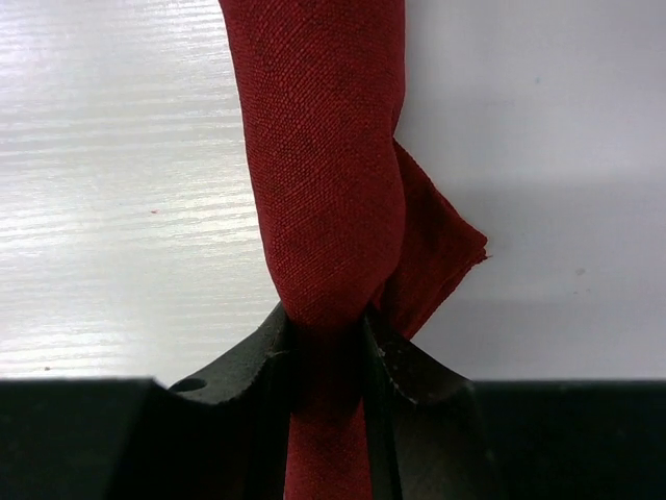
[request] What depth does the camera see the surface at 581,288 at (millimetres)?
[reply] Approx. 143 mm
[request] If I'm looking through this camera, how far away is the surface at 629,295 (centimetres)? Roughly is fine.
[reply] Approx. 14 cm
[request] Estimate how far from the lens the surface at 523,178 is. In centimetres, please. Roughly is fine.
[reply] Approx. 13 cm
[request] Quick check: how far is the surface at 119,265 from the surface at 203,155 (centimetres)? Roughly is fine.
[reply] Approx. 6 cm
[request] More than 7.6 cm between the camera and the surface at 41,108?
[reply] Yes
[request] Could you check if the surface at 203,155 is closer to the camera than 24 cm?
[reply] Yes
